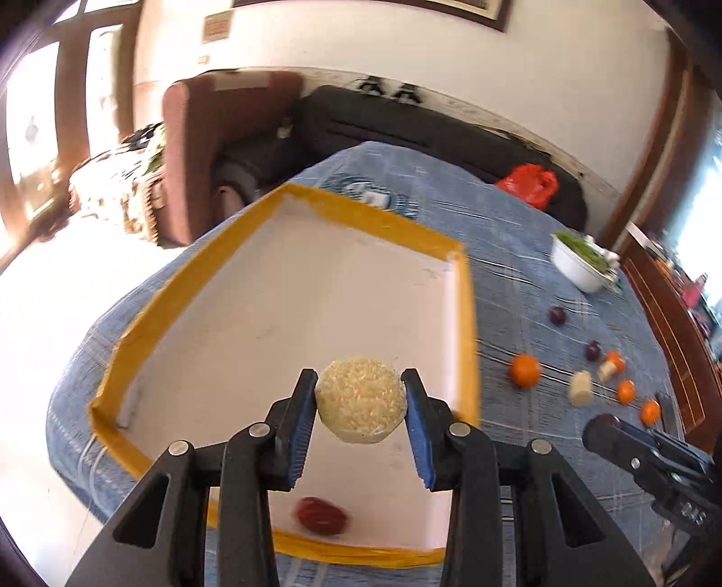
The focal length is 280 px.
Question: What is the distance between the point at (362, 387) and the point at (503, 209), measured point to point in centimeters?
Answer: 61.4 cm

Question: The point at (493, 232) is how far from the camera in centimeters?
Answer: 44.1 cm

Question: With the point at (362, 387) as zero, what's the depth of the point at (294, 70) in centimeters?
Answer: 126.1 cm

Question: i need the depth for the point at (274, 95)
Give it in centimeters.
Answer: 120.9 cm

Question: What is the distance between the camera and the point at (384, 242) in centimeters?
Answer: 33.1 cm

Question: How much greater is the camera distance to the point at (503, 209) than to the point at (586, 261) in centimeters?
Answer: 18.8 cm

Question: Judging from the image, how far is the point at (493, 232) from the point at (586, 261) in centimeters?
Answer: 19.0 cm

